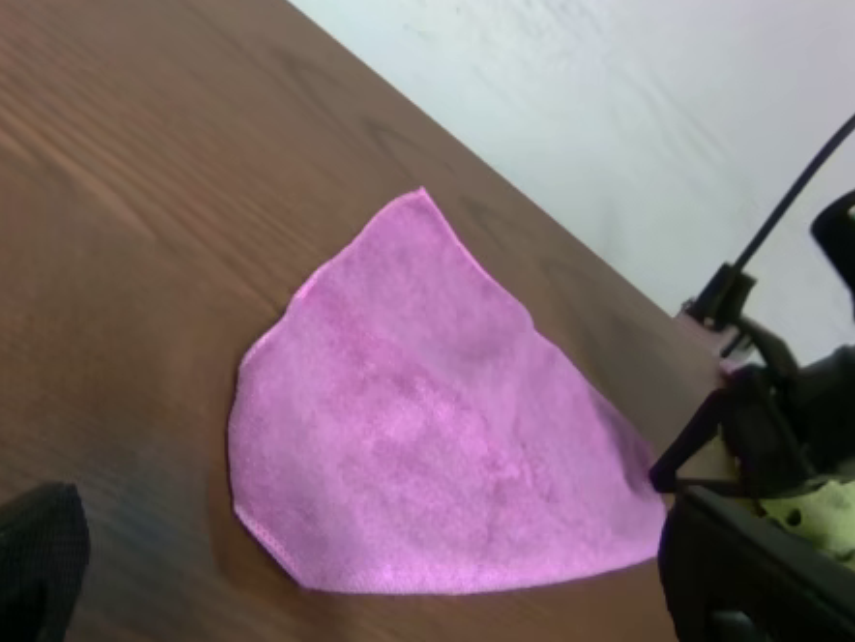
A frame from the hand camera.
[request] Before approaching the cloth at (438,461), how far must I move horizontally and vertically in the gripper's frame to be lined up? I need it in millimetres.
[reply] 36 mm right, then 144 mm down
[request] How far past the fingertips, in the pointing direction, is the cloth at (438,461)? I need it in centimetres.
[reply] 18.0 cm
